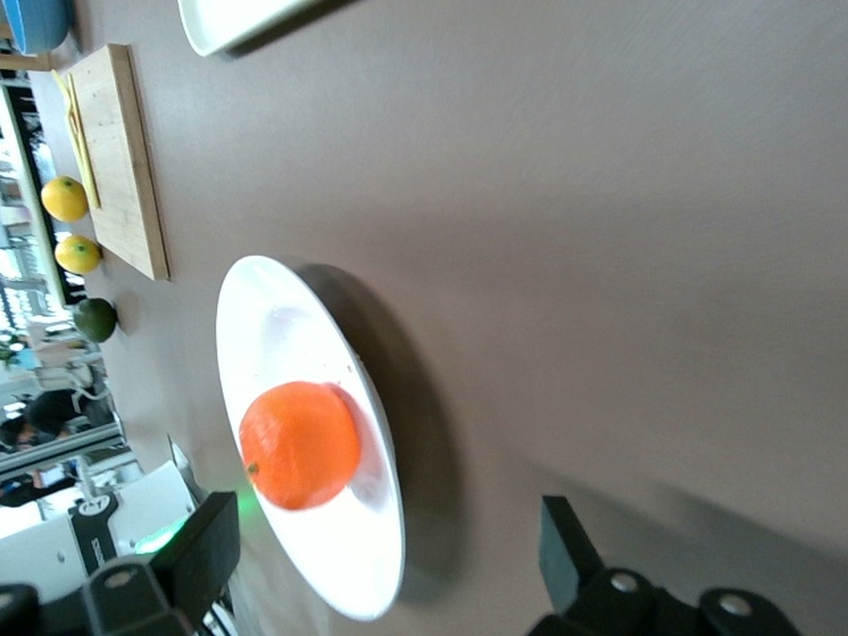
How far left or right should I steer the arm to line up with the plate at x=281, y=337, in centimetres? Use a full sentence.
The left/right gap between the gripper fingers and the plate at x=281, y=337 measures 8.1 centimetres to the left.
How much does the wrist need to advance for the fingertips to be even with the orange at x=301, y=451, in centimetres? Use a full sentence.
In the gripper's forward direction, the gap from the tips to the orange at x=301, y=451 measures 10.4 centimetres.
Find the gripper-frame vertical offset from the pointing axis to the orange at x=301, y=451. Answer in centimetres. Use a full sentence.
The up/down offset of the orange at x=301, y=451 from the tool axis, in the end effector's frame, is 2.1 centimetres down.
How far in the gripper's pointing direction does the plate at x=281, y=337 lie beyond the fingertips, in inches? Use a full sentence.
The gripper's remaining advance to be level with the plate at x=281, y=337 is 6.7 inches.
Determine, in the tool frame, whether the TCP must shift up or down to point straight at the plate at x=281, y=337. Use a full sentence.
For pointing at the plate at x=281, y=337, the required vertical shift in the gripper's own frame is up.
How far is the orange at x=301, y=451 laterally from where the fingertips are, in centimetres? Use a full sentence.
The left-right offset of the orange at x=301, y=451 with respect to the end effector is 5.4 centimetres to the left.
